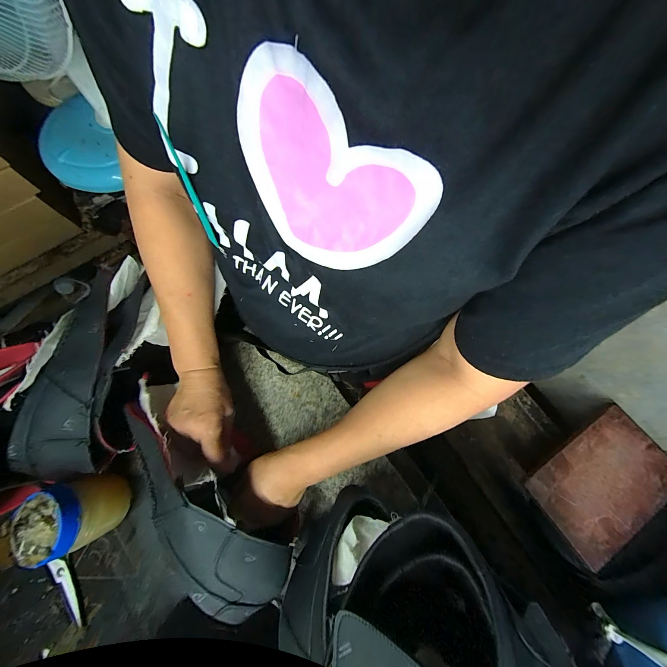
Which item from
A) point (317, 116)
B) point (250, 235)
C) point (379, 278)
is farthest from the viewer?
point (250, 235)

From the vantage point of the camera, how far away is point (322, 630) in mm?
258

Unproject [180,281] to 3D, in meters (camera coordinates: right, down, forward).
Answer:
(-0.170, -0.058, 0.315)

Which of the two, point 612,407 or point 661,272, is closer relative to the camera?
point 661,272

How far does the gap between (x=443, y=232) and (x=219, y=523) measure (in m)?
0.317

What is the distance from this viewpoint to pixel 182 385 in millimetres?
355

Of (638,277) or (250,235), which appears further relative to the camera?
(250,235)

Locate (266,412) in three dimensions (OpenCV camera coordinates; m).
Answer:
(-0.099, 0.118, 0.421)

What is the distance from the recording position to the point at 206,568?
0.912ft

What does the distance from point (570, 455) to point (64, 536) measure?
2.754 feet

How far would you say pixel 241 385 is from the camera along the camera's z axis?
434 mm

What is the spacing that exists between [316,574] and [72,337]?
387 mm

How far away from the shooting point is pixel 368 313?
21.3cm

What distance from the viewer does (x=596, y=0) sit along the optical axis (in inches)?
3.31

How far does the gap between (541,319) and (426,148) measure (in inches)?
4.67

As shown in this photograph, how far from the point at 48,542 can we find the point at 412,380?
42.3 cm

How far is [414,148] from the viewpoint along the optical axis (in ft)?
0.421

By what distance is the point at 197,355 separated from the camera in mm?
347

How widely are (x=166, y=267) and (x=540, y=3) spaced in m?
0.328

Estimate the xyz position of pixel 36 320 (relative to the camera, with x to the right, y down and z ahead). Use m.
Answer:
(-1.151, -0.051, 1.092)

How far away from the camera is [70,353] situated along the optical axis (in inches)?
13.18

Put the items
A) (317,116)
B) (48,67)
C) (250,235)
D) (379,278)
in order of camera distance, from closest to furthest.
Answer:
(317,116) → (379,278) → (250,235) → (48,67)

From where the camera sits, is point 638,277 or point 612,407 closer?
point 638,277
